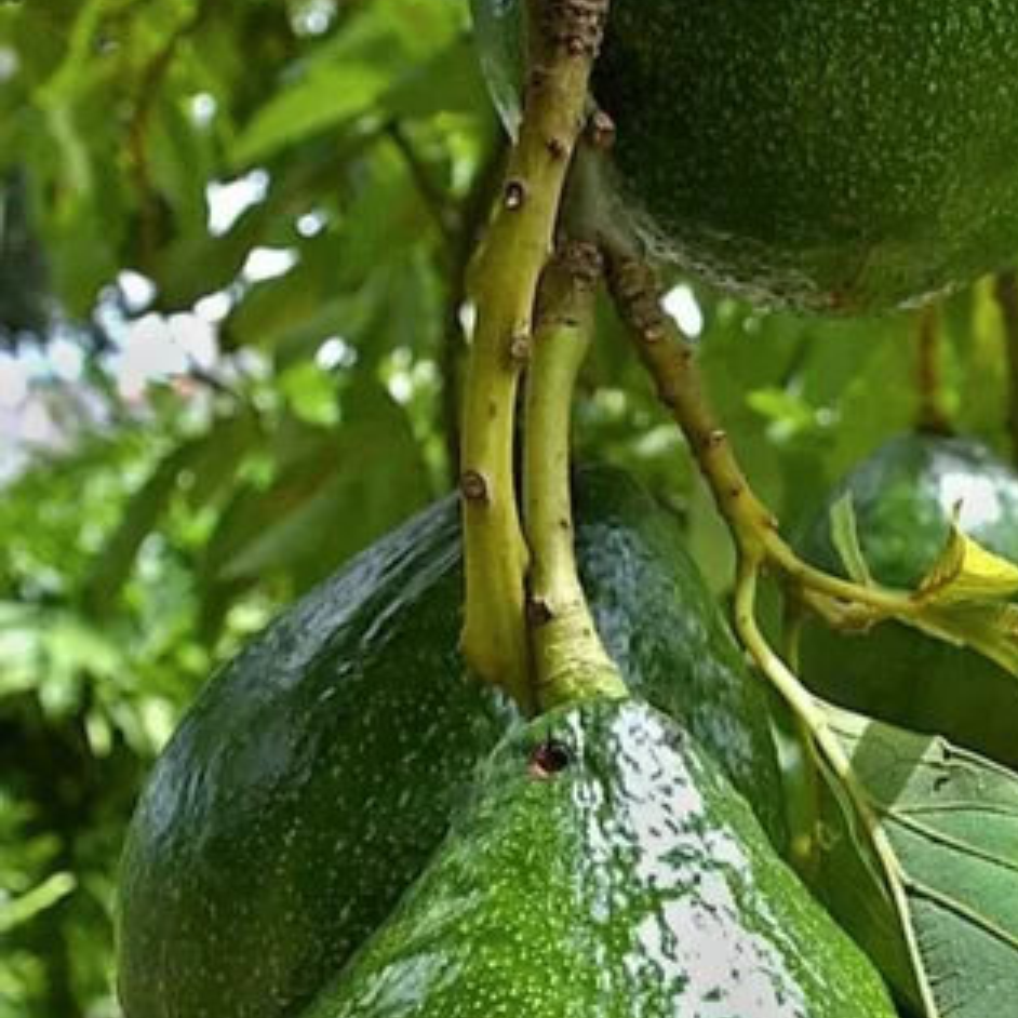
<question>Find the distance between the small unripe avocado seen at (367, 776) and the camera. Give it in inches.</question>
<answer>19.9</answer>
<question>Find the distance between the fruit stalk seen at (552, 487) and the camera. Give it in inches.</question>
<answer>18.7</answer>
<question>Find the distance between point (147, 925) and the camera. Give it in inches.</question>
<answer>20.4</answer>
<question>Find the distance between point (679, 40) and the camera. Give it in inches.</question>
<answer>21.7</answer>
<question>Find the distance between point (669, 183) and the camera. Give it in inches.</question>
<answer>22.1</answer>
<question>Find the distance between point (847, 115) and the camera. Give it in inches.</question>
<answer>22.0</answer>
